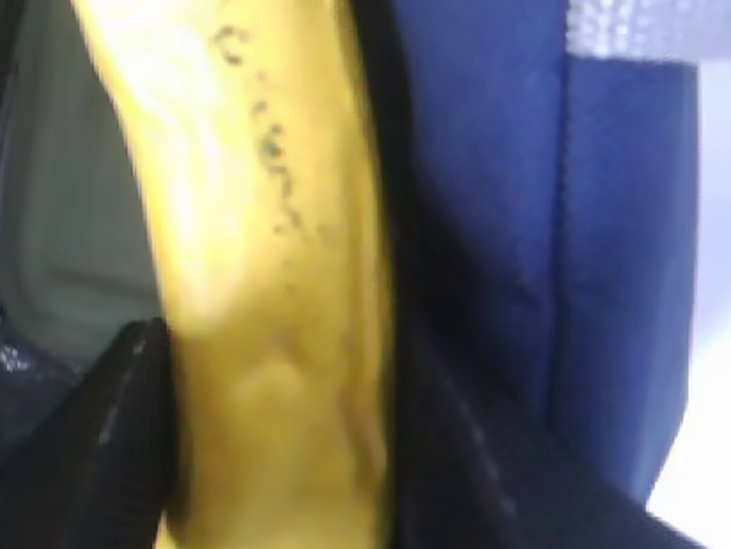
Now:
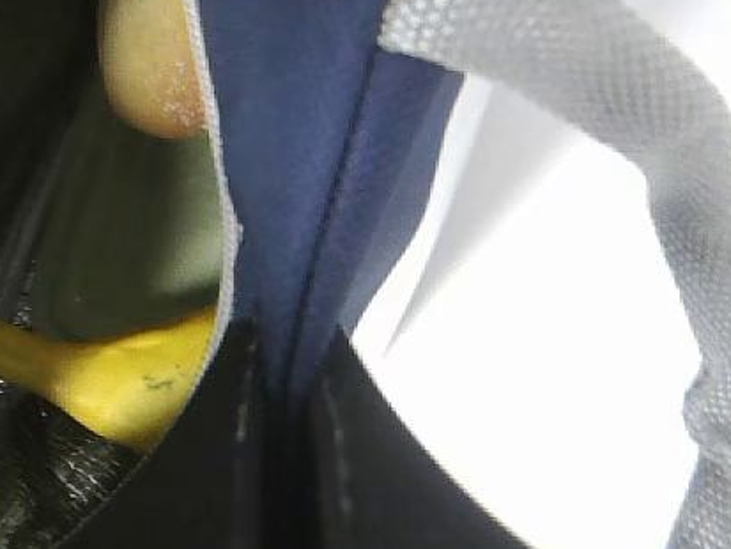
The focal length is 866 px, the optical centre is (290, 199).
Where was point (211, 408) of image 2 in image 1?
on the gripper
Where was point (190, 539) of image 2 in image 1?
on the gripper
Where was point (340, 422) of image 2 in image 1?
on the gripper
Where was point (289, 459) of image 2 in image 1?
on the gripper
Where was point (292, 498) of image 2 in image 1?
on the gripper
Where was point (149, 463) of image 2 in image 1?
on the gripper
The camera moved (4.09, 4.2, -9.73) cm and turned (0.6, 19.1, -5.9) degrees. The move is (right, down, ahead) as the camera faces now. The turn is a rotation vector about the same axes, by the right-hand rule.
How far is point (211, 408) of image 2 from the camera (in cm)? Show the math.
Match in image 1: it moves with the camera, so can't triangulate
Depth by eye ≈ 9.2 cm
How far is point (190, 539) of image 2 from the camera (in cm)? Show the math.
Match in image 1: it moves with the camera, so can't triangulate
Depth by eye ≈ 7.0 cm
